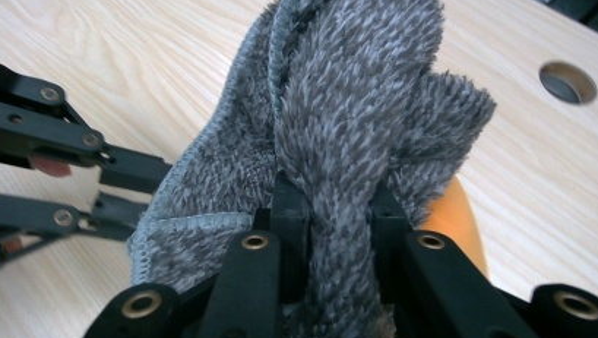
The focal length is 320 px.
The depth of the grey cloth at (354, 89) is 82 millimetres.
Between point (445, 262) and point (540, 227), the object deeper in the scene is point (540, 227).
The distance from the camera to point (386, 27) is 84 millimetres.
The distance between the lens and point (402, 25) is 85 millimetres.
